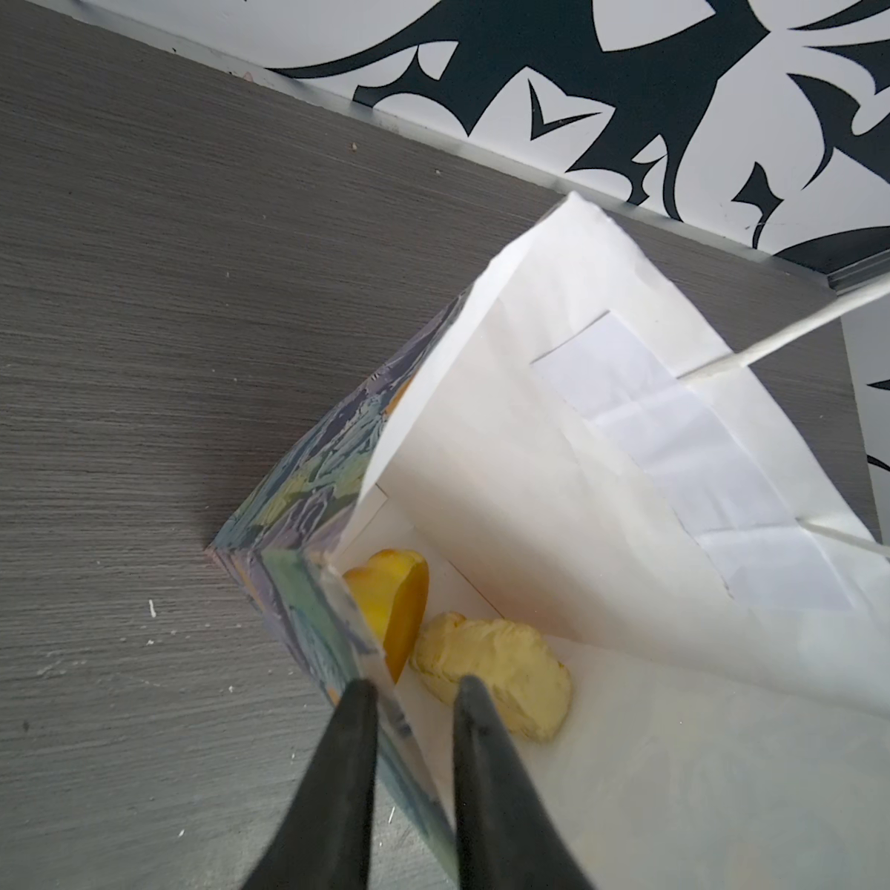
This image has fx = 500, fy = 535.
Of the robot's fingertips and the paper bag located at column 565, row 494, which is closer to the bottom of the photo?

the robot's fingertips

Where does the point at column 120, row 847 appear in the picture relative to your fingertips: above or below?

below

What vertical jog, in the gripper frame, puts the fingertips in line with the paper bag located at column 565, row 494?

down by 3.0 centimeters

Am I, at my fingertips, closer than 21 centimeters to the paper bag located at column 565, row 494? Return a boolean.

true

